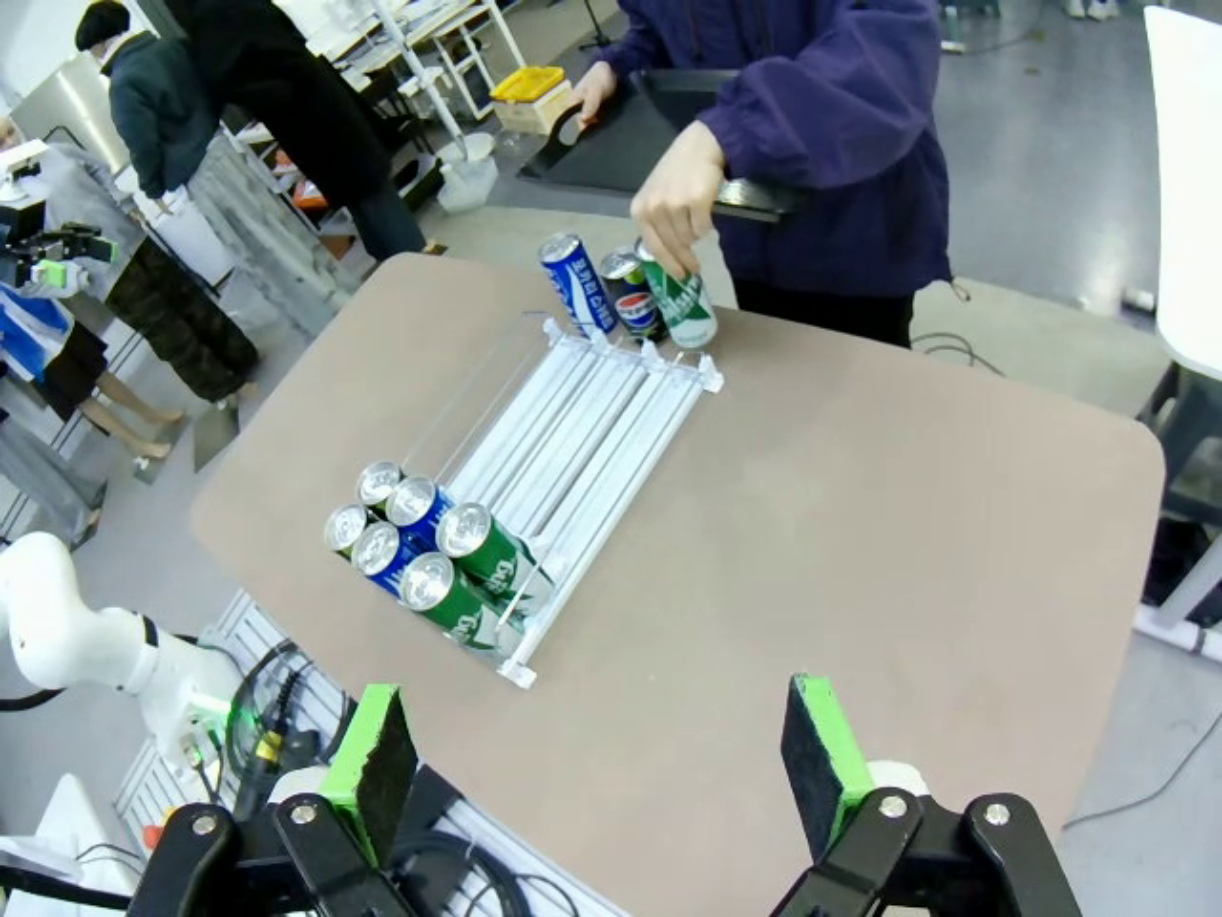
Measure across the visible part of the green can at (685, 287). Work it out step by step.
Actual span ≈ 5.0 cm
Endpoints: (656, 299), (702, 281)
Span in pixels = sqrt((702 - 656)^2 + (299 - 281)^2) = 49 px
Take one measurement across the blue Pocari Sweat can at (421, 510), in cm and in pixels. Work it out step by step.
Actual span ≈ 4.9 cm
Endpoints: (406, 532), (439, 487)
Span in pixels = sqrt((439 - 406)^2 + (532 - 487)^2) = 56 px
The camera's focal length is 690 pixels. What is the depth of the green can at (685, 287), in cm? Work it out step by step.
Distance from the camera = focal length * actual span / span in pixels = 690 * 5.0 / 49 = 70.4 cm
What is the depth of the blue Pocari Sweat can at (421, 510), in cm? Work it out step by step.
Distance from the camera = focal length * actual span / span in pixels = 690 * 4.9 / 56 = 60.4 cm
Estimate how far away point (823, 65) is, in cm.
53.0
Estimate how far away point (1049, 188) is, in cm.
188.1
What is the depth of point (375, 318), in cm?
105.6
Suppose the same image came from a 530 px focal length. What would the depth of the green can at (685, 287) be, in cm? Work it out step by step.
Distance from the camera = focal length * actual span / span in pixels = 530 * 5.0 / 49 = 54.1 cm
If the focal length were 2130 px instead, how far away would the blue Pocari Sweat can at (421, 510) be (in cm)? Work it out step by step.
Distance from the camera = focal length * actual span / span in pixels = 2130 * 4.9 / 56 = 186.4 cm
